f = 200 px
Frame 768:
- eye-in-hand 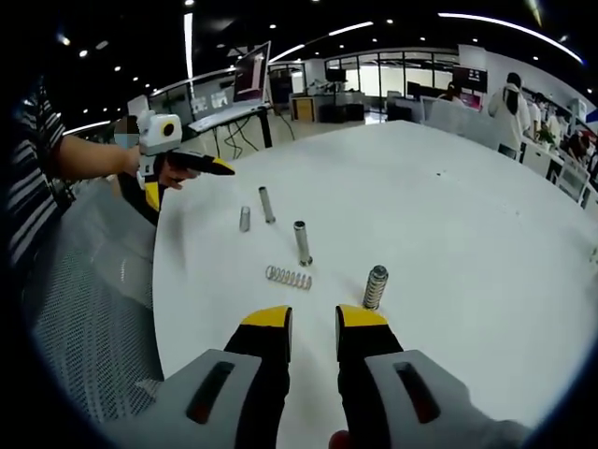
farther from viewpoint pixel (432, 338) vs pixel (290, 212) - pixel (290, 212)
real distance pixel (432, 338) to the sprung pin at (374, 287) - 84 mm
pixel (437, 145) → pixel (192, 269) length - 800 mm
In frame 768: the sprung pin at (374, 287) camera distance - 147 mm
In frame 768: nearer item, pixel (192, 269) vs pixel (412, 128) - pixel (192, 269)
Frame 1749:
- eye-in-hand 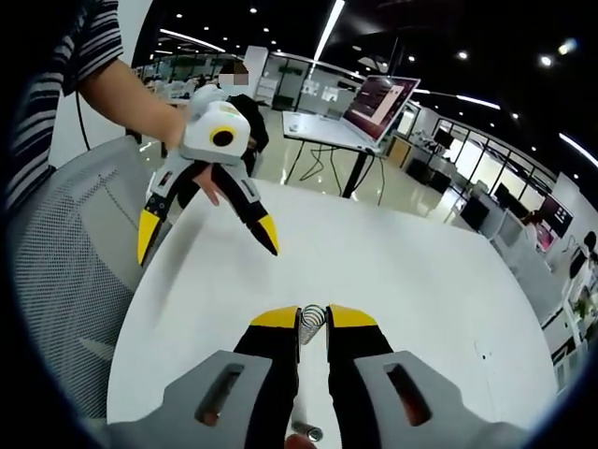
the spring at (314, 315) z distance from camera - 116 mm
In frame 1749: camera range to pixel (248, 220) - 232 mm
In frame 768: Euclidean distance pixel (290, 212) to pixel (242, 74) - 733 mm
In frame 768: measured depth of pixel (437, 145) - 571 mm
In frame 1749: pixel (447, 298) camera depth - 319 mm
